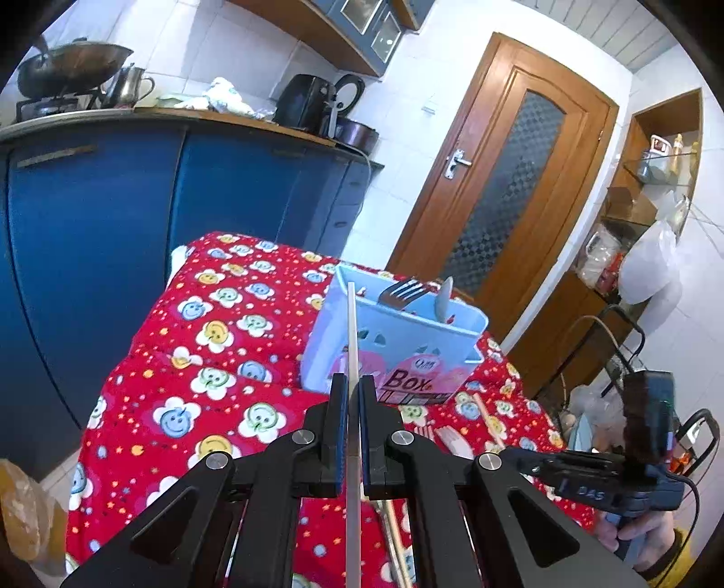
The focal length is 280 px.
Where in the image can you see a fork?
(401, 290)

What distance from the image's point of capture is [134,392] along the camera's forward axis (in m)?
0.169

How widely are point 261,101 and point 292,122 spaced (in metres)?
0.291

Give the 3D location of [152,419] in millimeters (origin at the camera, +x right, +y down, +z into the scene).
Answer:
(-159, 86, 163)

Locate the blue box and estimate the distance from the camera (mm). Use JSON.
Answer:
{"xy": [407, 335], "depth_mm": 238}

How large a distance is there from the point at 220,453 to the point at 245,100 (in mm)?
1378

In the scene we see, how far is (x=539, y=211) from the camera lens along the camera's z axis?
3.990ft

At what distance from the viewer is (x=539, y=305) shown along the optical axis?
1.344 meters

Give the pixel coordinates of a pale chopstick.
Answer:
(352, 326)

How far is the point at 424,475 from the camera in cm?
6.4

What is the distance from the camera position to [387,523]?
0.556 ft

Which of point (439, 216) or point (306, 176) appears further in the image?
point (439, 216)

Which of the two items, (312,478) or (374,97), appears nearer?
(312,478)

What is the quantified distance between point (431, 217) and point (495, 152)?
531 mm

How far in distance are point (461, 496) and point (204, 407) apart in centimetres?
20.8

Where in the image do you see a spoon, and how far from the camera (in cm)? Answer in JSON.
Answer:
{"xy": [445, 294], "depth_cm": 27.8}

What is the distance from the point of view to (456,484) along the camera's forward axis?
0.064 m

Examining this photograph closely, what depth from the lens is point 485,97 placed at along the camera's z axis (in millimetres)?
1048

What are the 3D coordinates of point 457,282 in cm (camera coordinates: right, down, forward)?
(58.9, -15.6, 154.4)

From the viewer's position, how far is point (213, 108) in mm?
487

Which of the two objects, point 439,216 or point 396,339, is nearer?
point 396,339
